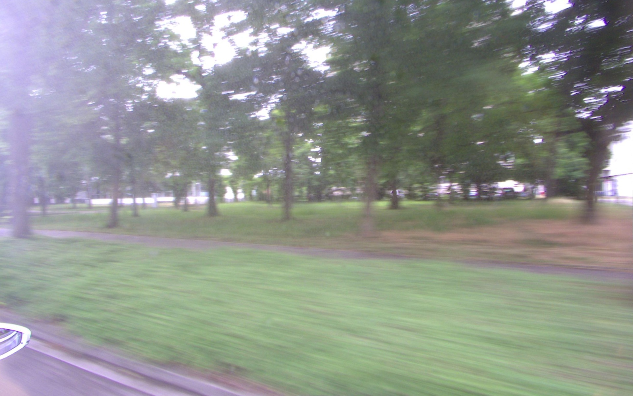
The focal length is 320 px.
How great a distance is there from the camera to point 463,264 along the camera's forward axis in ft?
20.3

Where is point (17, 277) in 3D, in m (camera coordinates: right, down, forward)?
(-4.46, 1.06, 4.83)

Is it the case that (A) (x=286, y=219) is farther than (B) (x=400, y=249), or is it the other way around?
(A) (x=286, y=219)

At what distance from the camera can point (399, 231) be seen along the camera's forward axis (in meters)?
9.42

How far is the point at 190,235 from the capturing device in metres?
11.2

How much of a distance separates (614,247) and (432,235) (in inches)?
146

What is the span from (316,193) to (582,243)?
37.8 m

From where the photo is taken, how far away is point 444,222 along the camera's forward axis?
1101 centimetres

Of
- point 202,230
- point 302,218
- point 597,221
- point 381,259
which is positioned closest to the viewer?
point 381,259

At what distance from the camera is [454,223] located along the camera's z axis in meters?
10.5

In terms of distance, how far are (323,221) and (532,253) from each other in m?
8.73

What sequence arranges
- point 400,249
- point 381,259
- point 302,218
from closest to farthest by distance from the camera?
1. point 381,259
2. point 400,249
3. point 302,218

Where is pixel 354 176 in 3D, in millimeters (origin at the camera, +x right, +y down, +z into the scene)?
(5045, -3524, 43669)

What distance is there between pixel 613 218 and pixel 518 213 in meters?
2.69

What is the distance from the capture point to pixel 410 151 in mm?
14516

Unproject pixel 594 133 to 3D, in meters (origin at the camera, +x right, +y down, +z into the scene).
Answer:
(7.59, -1.85, 8.86)

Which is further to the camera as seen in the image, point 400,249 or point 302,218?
point 302,218

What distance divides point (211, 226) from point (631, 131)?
13946mm

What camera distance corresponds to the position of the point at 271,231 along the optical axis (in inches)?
440

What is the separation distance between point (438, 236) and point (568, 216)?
5881 mm

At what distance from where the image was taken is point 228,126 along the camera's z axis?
727 cm

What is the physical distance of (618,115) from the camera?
8076mm

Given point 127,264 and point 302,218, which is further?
point 302,218
